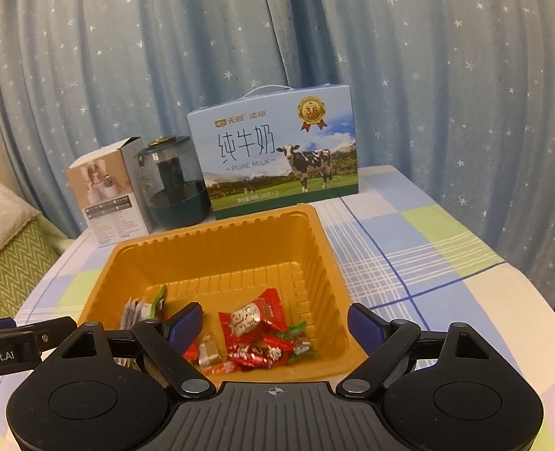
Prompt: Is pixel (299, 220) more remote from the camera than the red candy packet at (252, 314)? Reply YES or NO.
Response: YES

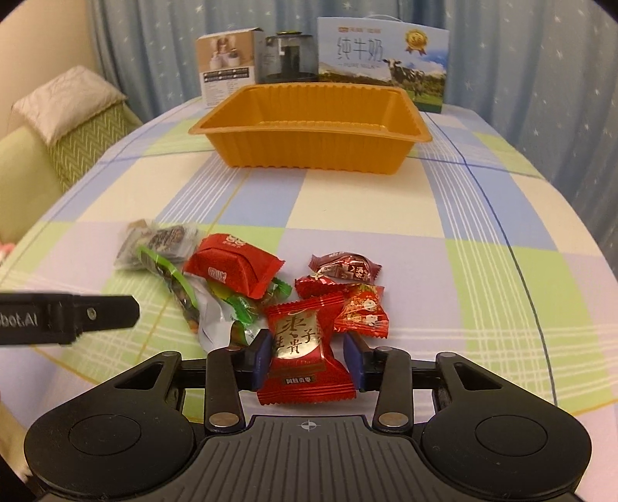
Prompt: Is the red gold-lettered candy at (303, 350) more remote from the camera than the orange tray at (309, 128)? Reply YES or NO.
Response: NO

